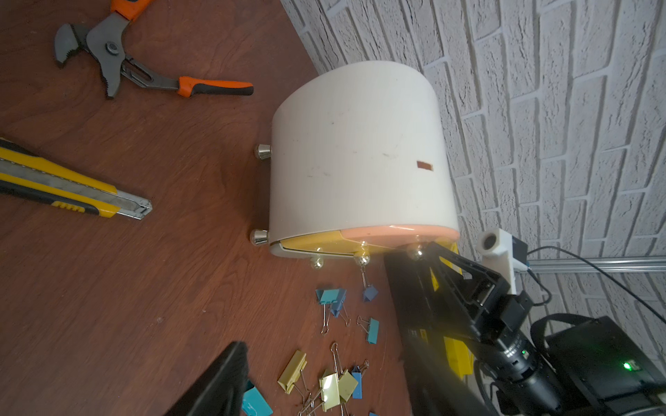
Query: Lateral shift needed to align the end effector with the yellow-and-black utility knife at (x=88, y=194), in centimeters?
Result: Left by 20.3 cm
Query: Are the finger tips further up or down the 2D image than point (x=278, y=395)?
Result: Up
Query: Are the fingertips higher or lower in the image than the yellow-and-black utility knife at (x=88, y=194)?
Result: Lower
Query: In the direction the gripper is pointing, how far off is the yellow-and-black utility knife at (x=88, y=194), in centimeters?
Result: 12.2 cm
